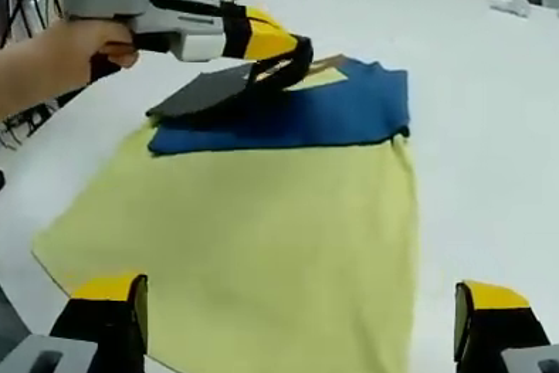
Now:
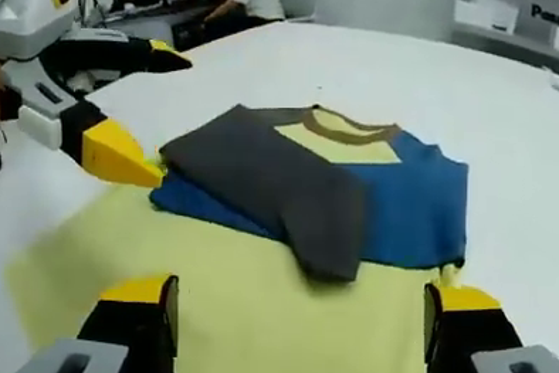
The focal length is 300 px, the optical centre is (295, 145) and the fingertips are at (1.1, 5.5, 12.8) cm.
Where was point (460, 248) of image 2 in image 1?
[404, 122]
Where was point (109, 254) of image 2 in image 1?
[127, 199]
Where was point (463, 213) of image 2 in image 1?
[405, 102]
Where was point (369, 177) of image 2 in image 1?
[323, 94]
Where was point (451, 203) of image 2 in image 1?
[394, 97]
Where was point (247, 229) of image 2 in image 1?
[235, 147]
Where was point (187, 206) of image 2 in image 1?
[182, 145]
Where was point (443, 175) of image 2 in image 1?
[384, 80]
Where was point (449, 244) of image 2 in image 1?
[394, 121]
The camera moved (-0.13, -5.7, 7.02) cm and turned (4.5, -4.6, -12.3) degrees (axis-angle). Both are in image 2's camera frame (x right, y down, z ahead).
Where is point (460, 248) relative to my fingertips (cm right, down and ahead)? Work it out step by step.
Same point in image 1: (404, 122)
Lens distortion: too large to triangulate
Depth ≈ 20.3 cm
Right of the camera ≈ 13.1 cm
Down from the camera ≈ 8.2 cm
From the fingertips = (right, down, depth) - fingertips = (13.1, 8.2, 20.3) - (1.1, 5.5, 12.8) = (12.0, 2.7, 7.5) cm
Between the fingers? no
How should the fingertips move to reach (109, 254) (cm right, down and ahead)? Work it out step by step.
Same point in image 1: (127, 199)
Lens distortion: too large to triangulate
Depth ≈ 21.6 cm
Right of the camera ≈ -16.5 cm
Down from the camera ≈ 9.7 cm
From the fingertips = (right, down, depth) - fingertips = (-16.5, 9.7, 21.6) - (1.1, 5.5, 12.8) = (-17.6, 4.2, 8.8) cm
Between the fingers? no
